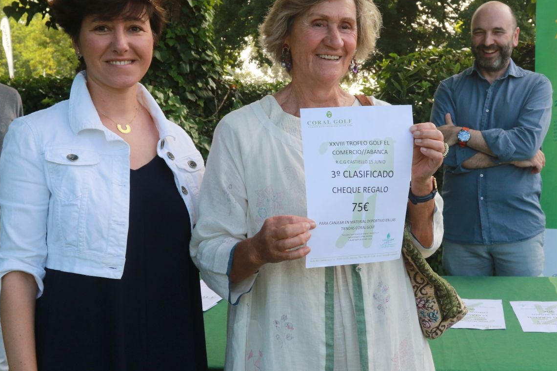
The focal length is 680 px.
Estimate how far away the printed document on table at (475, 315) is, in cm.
274.8
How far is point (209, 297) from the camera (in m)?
2.98
